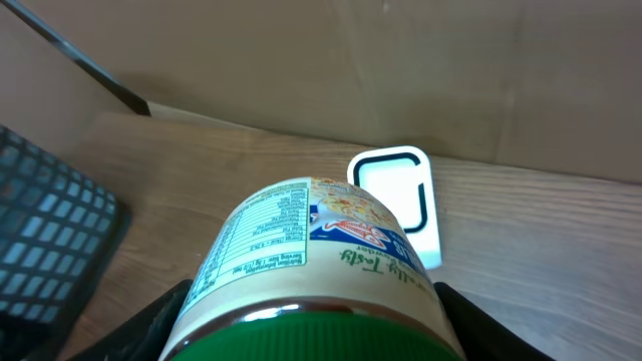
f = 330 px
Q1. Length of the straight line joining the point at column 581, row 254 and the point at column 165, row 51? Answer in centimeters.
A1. about 60.8 centimetres

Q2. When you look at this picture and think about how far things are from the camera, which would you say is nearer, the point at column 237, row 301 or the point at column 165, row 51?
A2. the point at column 237, row 301

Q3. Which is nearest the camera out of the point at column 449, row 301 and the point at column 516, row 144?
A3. the point at column 449, row 301

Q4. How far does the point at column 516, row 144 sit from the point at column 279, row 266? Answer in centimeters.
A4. about 37.4 centimetres

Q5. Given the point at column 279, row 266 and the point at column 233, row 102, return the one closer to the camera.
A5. the point at column 279, row 266

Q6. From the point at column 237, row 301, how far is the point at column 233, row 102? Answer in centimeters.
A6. about 53.8 centimetres

